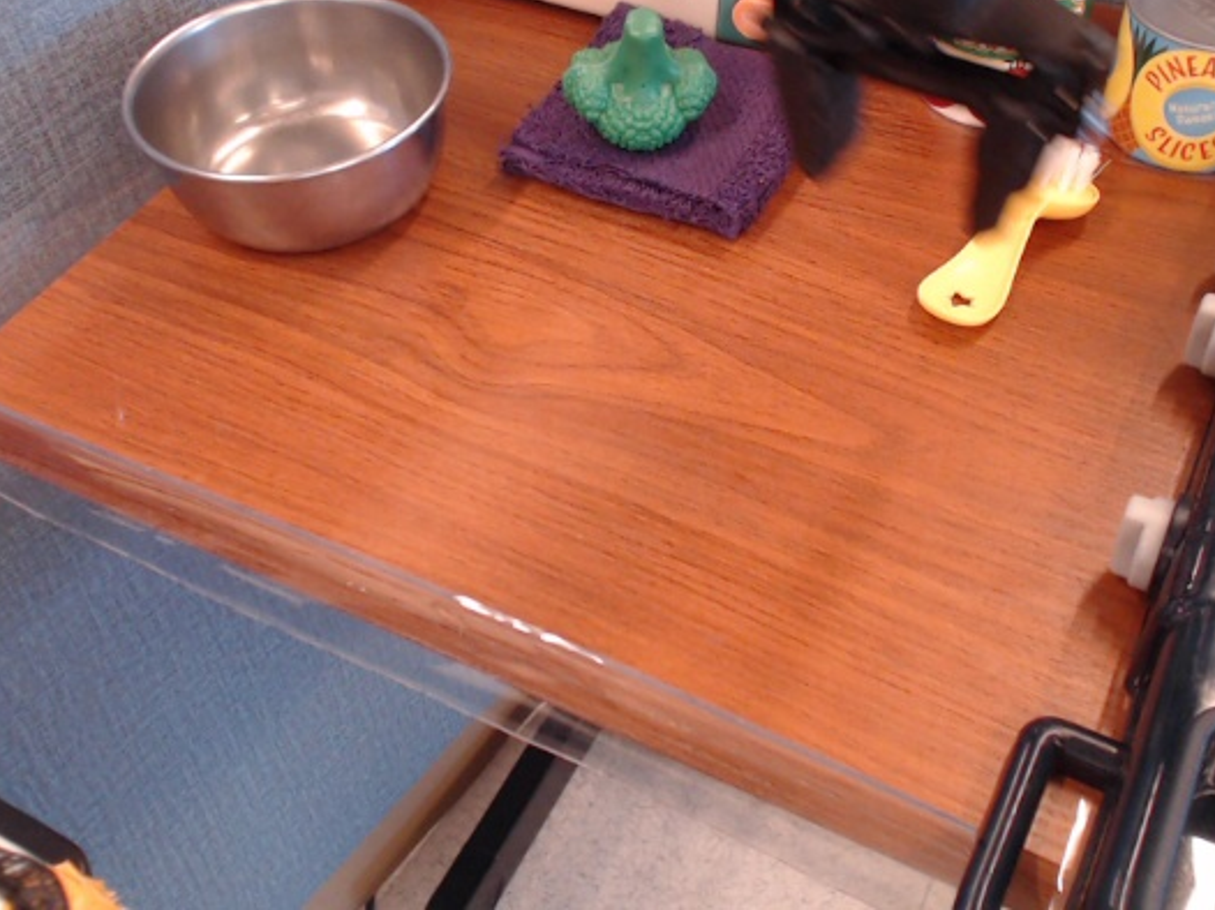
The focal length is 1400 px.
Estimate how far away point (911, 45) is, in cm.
38.1
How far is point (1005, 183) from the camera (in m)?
0.374
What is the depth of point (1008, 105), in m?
0.357
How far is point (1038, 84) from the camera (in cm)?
35.7
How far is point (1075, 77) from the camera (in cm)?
35.2
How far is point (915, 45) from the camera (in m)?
0.381
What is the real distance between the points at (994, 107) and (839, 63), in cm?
5.3
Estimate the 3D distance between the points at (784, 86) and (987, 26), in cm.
6.5
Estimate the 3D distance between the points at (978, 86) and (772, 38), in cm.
5.8
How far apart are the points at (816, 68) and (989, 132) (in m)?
0.054
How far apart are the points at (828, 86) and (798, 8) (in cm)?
2.6
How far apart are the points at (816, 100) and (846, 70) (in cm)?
1.7
